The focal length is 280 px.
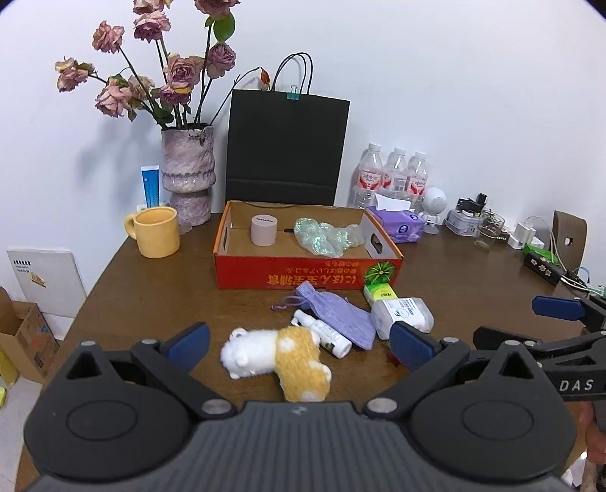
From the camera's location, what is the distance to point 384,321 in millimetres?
390

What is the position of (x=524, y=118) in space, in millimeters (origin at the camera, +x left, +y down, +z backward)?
(-792, -481, -674)

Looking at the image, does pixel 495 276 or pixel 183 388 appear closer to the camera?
pixel 183 388

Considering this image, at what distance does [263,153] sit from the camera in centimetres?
57.2

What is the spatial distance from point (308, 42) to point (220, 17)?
0.999ft

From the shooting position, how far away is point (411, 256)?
639 millimetres

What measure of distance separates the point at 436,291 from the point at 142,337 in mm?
533

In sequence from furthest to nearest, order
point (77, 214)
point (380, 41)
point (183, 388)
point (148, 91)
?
1. point (77, 214)
2. point (380, 41)
3. point (148, 91)
4. point (183, 388)

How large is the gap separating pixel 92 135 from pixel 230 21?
0.53m

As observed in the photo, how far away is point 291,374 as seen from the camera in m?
0.29

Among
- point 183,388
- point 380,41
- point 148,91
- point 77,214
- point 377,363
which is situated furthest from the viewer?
point 77,214

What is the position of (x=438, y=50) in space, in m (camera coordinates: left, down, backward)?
(-0.381, -0.566, -0.562)

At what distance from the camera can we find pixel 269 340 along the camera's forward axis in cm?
31.7

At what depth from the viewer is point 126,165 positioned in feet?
2.10

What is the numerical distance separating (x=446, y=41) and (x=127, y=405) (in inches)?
36.32

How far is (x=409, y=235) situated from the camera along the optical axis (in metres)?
0.68

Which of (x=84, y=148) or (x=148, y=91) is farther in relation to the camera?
(x=84, y=148)

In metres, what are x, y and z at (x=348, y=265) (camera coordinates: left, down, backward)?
(-0.081, 0.017, -0.468)

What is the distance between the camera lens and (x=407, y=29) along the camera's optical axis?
529 millimetres

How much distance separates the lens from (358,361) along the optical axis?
1.194 ft

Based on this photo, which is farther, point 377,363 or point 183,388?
point 377,363

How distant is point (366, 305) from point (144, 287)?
38.9 centimetres

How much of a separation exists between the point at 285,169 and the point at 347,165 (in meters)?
0.22
